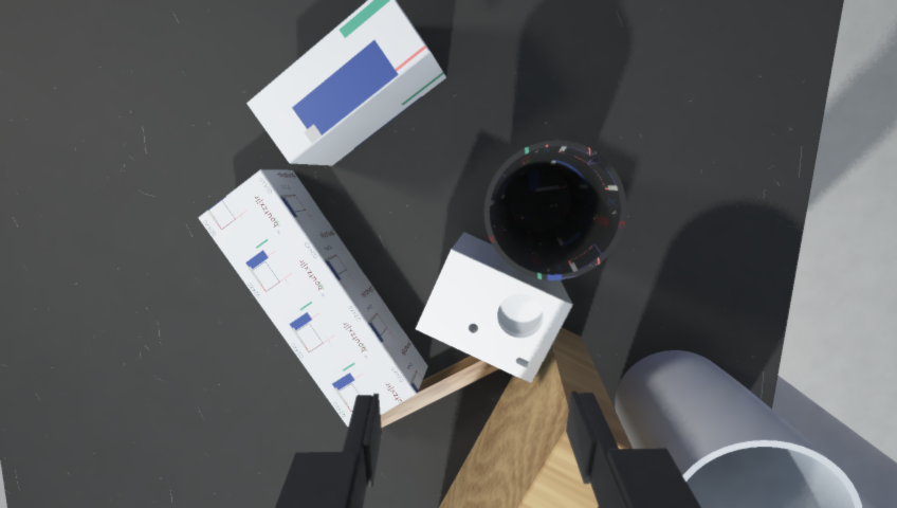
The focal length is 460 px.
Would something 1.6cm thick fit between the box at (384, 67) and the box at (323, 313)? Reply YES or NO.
YES
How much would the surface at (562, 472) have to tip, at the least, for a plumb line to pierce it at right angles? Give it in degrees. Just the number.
0
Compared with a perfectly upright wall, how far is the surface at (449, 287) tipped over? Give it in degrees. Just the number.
90
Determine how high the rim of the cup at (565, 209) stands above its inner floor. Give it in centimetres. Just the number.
9.8
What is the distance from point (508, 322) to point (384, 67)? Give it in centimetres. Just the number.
16.1
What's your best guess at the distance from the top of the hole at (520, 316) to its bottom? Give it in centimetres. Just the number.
0.8
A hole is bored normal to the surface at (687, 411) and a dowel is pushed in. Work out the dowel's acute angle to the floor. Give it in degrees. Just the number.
1
